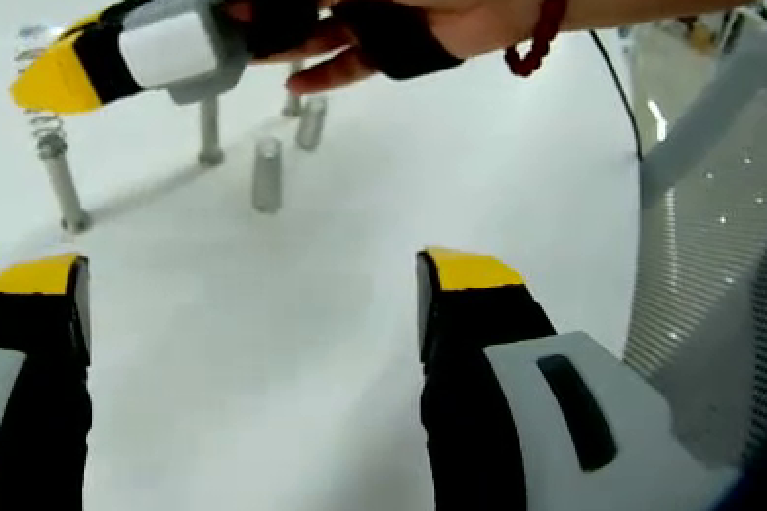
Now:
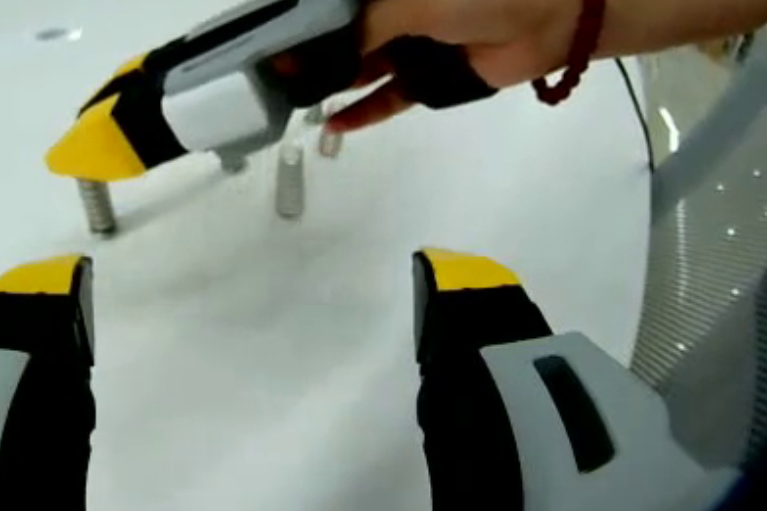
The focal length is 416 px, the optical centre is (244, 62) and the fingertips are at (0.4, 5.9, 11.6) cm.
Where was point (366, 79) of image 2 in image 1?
[327, 43]
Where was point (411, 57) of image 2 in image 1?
[373, 24]
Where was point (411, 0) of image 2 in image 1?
out of view
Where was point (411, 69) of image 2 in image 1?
[373, 36]
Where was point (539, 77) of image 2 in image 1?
[507, 48]
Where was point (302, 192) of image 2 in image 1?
[281, 185]
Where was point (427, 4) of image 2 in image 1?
out of view
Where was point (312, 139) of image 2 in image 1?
[290, 133]
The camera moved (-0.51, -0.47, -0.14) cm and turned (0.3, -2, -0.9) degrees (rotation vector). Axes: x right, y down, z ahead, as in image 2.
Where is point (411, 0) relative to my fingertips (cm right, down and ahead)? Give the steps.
In image 1: out of view, so can't triangulate
Estimated depth ≈ 12.5 cm
Right of the camera ≈ 5.4 cm
Down from the camera ≈ -2.0 cm
Offset = (right, down, depth) - fingertips = (5.4, -2.0, 12.5) - (0.4, 5.9, 11.6) = (5.0, -7.9, 0.9) cm
Would closing now pinch that exact spot? no
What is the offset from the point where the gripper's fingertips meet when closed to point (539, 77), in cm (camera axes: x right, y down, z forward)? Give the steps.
In image 1: (507, 48)
Lens distortion: too large to triangulate
Estimated depth ≈ 13.8 cm
Right of the camera ≈ 11.9 cm
Down from the camera ≈ 0.6 cm
Offset = (right, down, depth) - fingertips = (11.9, 0.6, 13.8) - (0.4, 5.9, 11.6) = (11.5, -5.3, 2.2) cm
Would closing now pinch that exact spot? no
